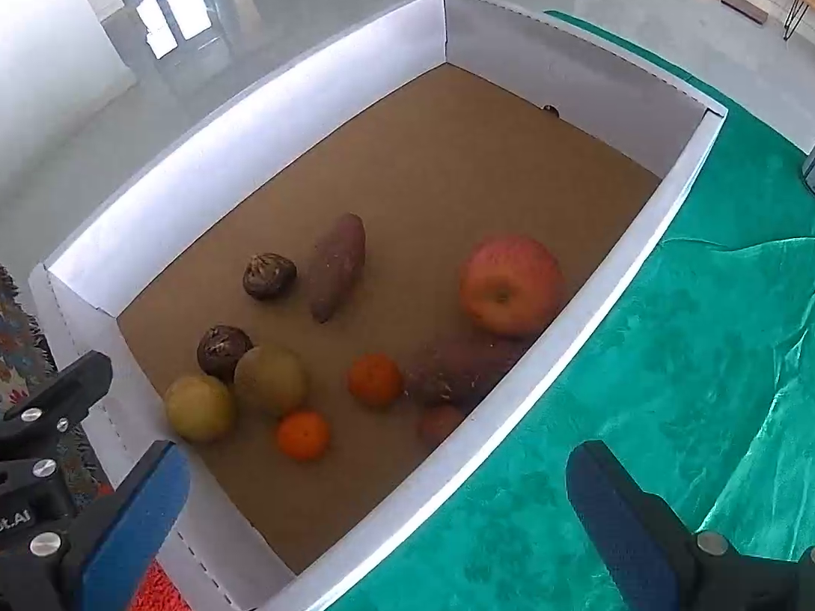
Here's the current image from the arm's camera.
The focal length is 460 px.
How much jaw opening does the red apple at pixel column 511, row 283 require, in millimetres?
About 67 mm.
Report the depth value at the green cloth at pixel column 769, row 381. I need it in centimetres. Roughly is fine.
About 26 cm.
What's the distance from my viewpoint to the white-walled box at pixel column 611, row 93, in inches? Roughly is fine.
About 13 in.
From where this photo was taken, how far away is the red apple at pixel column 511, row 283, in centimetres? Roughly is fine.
About 27 cm.
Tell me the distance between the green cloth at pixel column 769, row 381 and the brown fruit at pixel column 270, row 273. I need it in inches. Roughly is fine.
About 16 in.
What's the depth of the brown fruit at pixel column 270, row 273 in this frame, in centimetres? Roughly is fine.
About 34 cm.
